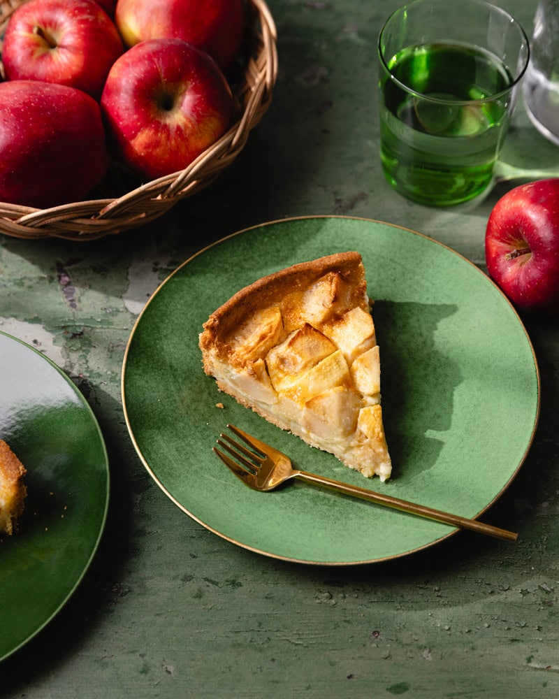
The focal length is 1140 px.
<question>length the gold fork please</question>
<answer>Estimated 6.1in.</answer>
<question>Set the gripper width for the red apple @ 165,106: how wide is it?</question>
<answer>2.9in, roughly.</answer>
<question>The green liquid in glass width?</question>
<answer>2.8in</answer>
<question>Let me know whether the slice of apple tart @ 306,358 exceeds 4in in width. True or false?</question>
<answer>False</answer>
<question>Looking at the green ceramic plate @ 421,395, how wide is it?</question>
<answer>Roughly 8.3in.</answer>
<question>Range to the green ceramic plate @ 421,395?</question>
<answer>The depth is 23.0in.</answer>
<question>Please compute the straight-line distance between the green ceramic plate @ 421,395 and the red apple @ 165,106.</question>
<answer>Straight line: 8.2in.</answer>
<question>camera to the gold fork distance pls</question>
<answer>Depth: 21.9in.</answer>
